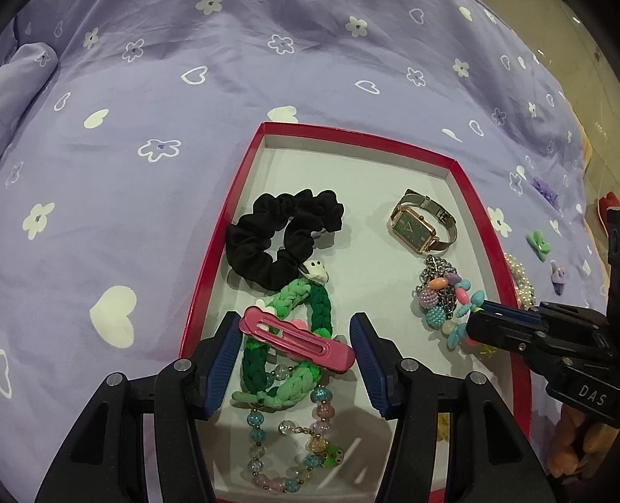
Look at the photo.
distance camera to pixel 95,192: 5.7 inches
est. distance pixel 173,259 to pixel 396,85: 15.8 inches
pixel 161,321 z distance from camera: 4.7 inches
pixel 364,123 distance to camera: 10.4 inches
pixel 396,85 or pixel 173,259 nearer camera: pixel 173,259
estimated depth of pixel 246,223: 5.9 inches
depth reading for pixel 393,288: 6.3 inches
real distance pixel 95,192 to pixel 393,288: 9.8 inches
